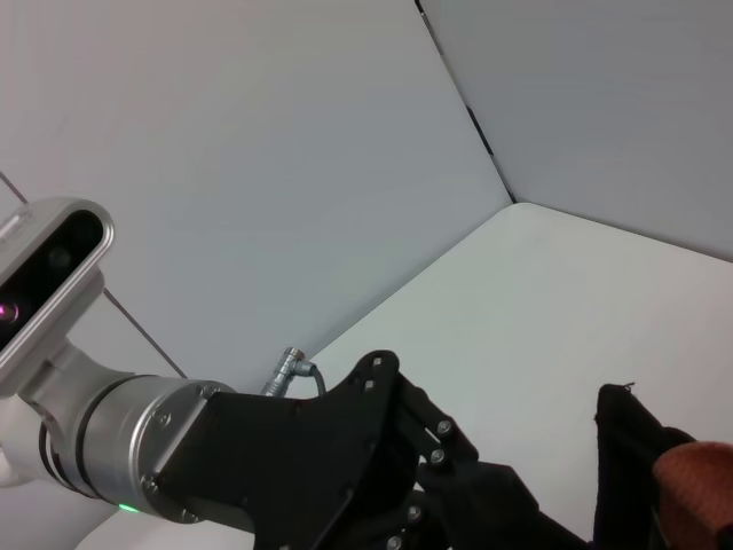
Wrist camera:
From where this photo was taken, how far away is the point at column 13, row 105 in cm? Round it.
58 cm
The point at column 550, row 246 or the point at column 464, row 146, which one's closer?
the point at column 550, row 246
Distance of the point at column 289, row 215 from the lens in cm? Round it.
71 cm
